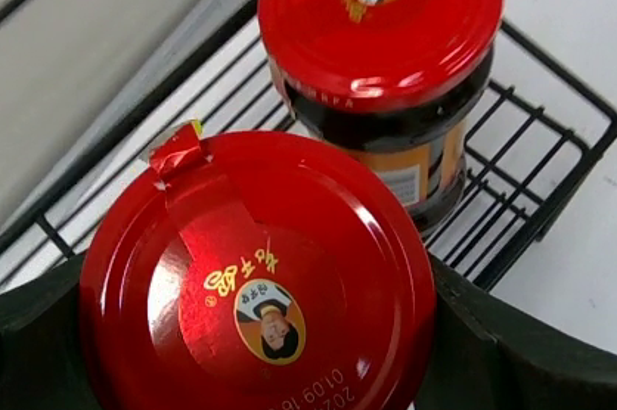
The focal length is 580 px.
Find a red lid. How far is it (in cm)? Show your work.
Location: (257, 303)
Edge pixels: (81, 294), (432, 331)
Apparent size = sqrt((432 - 81)**2 + (331 - 294)**2) = 353 px
Real size ~ 6.6 cm
Depth = focal length * real size / apparent size = 580 * 6.6 / 353 = 10.8 cm
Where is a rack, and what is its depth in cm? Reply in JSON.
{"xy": [228, 81], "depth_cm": 48.3}
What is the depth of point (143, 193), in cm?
10.9
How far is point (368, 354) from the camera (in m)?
0.10
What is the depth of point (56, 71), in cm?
44.7
